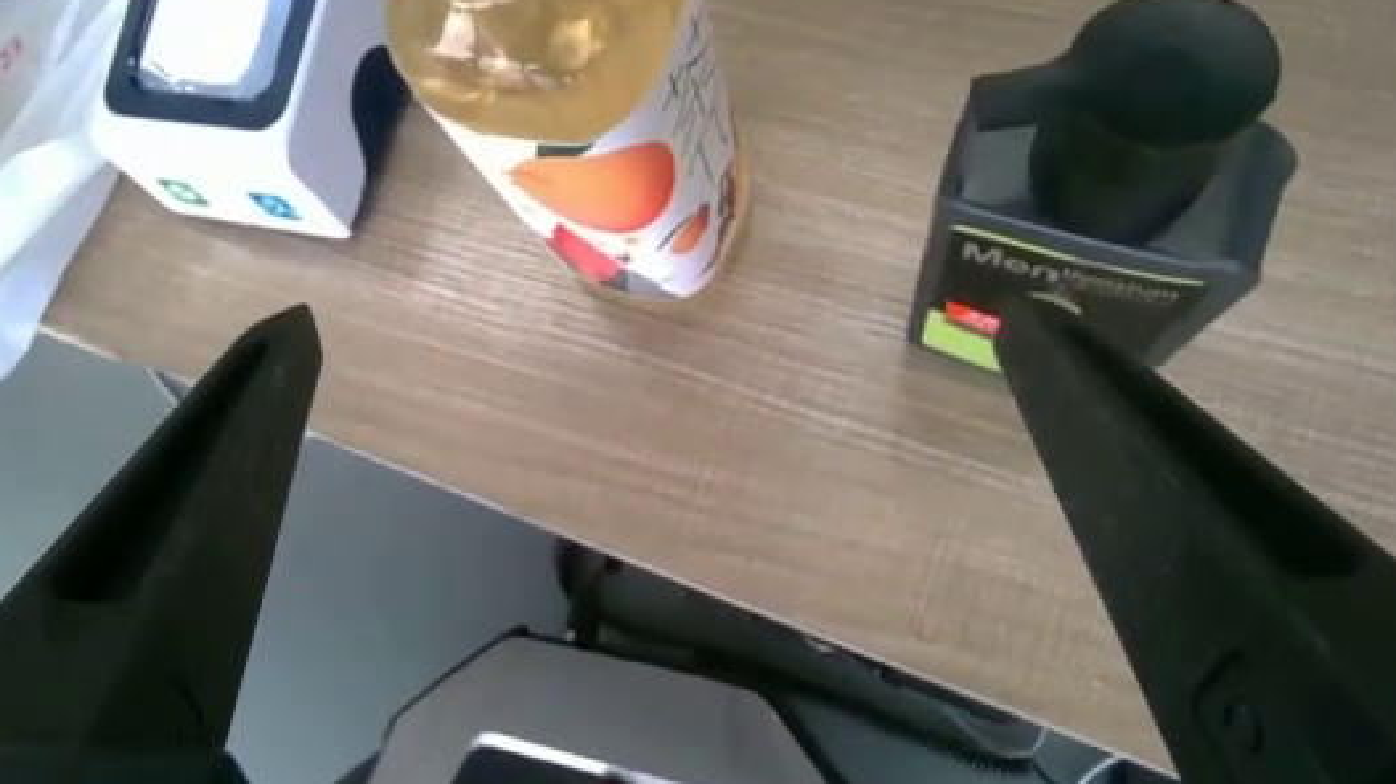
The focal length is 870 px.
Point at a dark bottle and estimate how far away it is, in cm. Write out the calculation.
Pixel: (1105, 178)
Edge pixels: (1064, 59), (1226, 165)
Span in pixels = sqrt((1226 - 1064)^2 + (165 - 59)^2) = 194 px
True span ≈ 3.2 cm
Distance = focal length * true span / span in pixels = 870 * 3.2 / 194 = 14.4 cm
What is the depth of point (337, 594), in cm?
107.7
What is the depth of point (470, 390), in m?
0.31
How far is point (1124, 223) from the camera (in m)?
0.17
